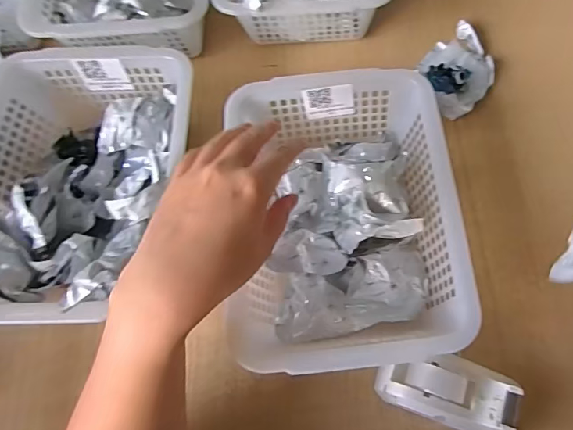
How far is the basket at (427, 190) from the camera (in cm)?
40.4
